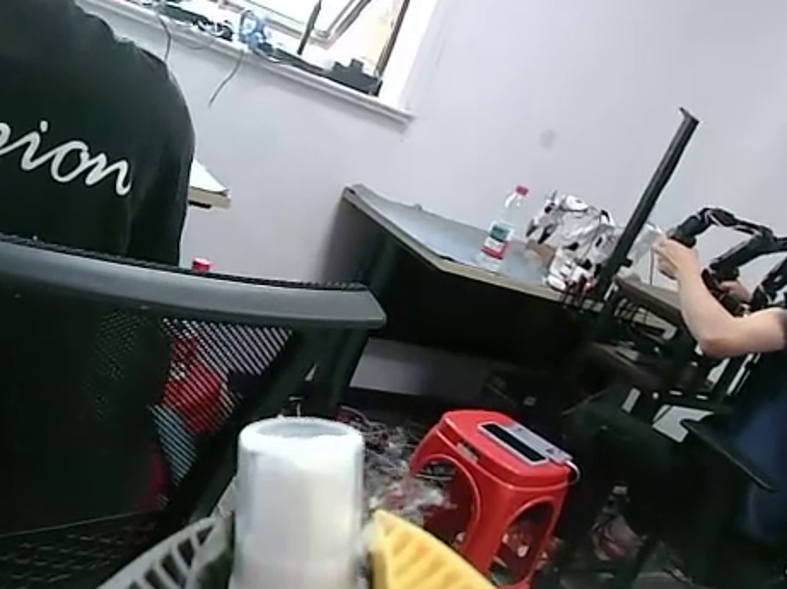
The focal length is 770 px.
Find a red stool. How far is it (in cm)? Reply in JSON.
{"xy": [494, 472], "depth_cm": 157.4}
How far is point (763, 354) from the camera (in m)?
1.641
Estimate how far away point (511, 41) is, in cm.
212.5
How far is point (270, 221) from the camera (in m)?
2.086
